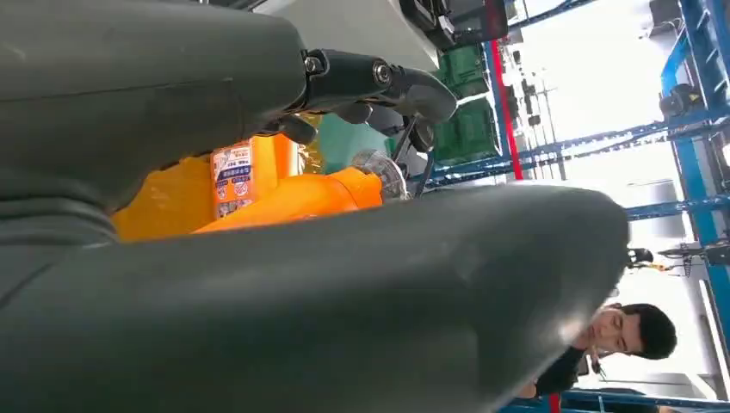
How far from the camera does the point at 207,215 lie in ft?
1.13

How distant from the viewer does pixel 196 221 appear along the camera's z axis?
1.101ft

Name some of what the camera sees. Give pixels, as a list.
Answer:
- orange bottle (285, 184)
- person (620, 330)

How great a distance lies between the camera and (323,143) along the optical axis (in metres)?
0.57

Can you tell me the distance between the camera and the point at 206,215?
34.4cm

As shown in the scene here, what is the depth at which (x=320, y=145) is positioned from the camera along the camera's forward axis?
56.2 cm

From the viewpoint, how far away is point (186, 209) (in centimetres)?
32.7

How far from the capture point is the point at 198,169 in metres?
0.34
